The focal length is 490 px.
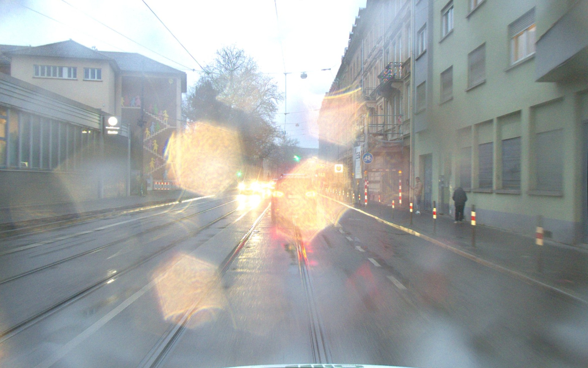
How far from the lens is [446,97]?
73.1 feet

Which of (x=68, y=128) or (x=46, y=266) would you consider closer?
(x=46, y=266)

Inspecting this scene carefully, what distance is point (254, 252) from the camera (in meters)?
10.8

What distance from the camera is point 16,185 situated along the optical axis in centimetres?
2369

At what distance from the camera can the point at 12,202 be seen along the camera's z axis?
76.4 ft

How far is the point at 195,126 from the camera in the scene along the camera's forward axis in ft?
202

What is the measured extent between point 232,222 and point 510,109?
10.2 m

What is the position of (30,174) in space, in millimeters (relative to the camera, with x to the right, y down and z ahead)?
(-13586, -313, 25044)

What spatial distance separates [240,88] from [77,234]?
48.3m

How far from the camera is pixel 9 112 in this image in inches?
911

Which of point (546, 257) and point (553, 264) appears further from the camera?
point (546, 257)

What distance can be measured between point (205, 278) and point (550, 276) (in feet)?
18.8

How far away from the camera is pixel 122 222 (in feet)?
59.0

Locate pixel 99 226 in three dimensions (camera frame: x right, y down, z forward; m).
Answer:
(-6.57, 1.42, 16.28)

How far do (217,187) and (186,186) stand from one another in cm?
1416

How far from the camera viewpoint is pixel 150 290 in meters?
6.82

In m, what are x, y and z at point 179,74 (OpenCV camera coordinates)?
(-14.75, -12.49, 60.82)

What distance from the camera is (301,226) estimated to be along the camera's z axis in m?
18.8

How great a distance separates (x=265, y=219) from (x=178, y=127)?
45.4m

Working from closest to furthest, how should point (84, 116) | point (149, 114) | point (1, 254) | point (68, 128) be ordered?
1. point (1, 254)
2. point (68, 128)
3. point (84, 116)
4. point (149, 114)

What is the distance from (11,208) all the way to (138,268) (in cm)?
1814

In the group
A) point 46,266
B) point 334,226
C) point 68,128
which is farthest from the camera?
point 68,128
